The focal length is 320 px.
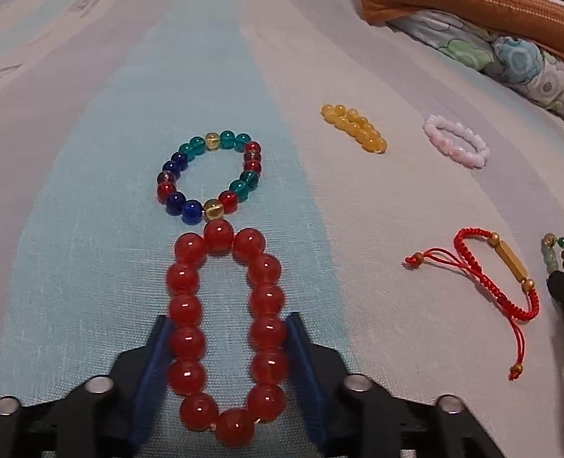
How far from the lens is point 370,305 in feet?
0.429

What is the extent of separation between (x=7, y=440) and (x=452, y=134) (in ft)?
1.138

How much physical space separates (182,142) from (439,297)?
16.5 centimetres

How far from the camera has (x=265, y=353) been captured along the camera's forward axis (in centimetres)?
10.4

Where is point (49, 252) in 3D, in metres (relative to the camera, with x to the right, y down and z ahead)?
(-0.103, 0.009, 0.117)

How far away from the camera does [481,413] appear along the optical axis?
0.344 ft

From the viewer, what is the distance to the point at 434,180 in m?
0.203

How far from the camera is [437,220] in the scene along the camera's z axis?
0.174 m

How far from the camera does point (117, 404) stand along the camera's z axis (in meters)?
0.063

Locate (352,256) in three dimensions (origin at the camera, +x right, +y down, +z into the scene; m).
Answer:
(0.033, 0.012, 0.146)

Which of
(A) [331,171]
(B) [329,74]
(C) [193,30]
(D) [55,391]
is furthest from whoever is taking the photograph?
(C) [193,30]

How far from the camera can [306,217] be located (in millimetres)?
157

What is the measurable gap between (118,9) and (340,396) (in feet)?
2.553

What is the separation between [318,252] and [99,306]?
0.313 ft

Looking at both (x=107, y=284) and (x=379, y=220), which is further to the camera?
(x=379, y=220)

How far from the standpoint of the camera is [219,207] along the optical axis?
0.146 meters

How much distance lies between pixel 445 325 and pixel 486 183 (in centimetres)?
15.0

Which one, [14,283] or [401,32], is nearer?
[14,283]

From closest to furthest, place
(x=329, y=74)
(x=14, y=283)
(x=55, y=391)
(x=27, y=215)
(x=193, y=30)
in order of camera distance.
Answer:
(x=55, y=391)
(x=14, y=283)
(x=27, y=215)
(x=329, y=74)
(x=193, y=30)

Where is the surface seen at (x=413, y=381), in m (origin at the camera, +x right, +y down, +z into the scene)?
(0.055, 0.059, 0.112)

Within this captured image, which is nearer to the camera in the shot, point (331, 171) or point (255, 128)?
point (331, 171)

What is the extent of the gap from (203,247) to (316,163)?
92 mm

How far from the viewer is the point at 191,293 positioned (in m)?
0.118
